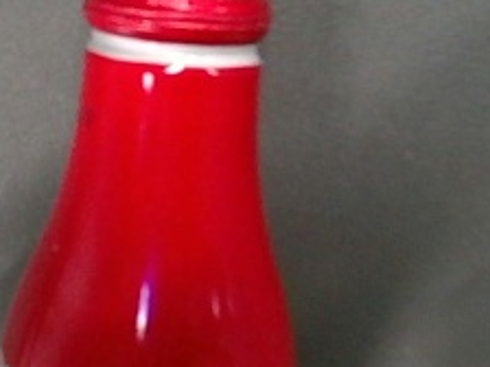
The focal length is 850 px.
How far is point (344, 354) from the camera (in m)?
0.162
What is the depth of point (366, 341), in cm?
16.1
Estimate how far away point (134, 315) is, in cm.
11.8
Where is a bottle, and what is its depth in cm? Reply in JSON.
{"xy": [145, 357], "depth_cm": 11.7}
